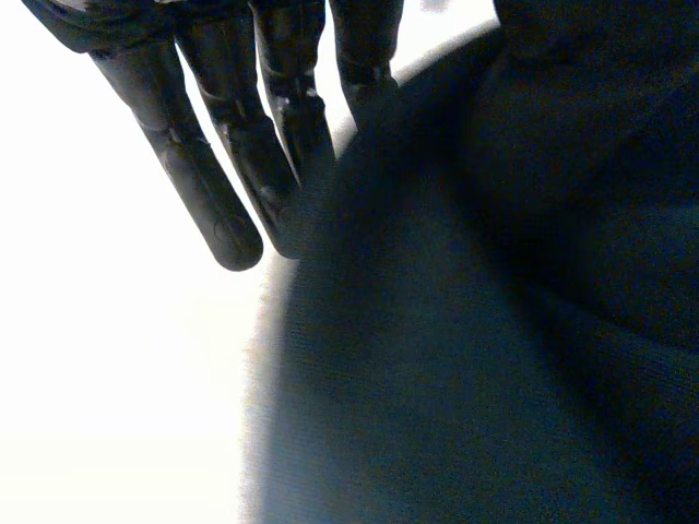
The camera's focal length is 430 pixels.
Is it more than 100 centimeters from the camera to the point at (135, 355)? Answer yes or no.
No
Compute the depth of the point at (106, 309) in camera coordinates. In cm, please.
Around 60.3 centimeters.
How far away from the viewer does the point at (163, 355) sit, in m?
The camera is 0.604 meters from the point at (163, 355).
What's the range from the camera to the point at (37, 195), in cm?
Depth: 62.9 centimeters.
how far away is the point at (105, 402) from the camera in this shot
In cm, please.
Estimated at 56.4 centimeters.
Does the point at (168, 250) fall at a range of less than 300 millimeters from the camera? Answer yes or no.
No
